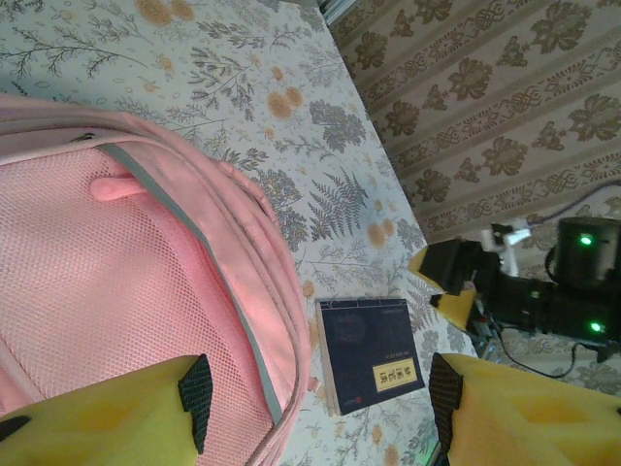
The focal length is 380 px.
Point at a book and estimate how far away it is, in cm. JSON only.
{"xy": [370, 359], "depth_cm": 48.7}
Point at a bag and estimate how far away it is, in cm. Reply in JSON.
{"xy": [146, 256], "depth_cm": 21.8}
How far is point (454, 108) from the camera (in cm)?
65.2
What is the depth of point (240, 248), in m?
0.267
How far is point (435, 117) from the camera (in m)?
0.679
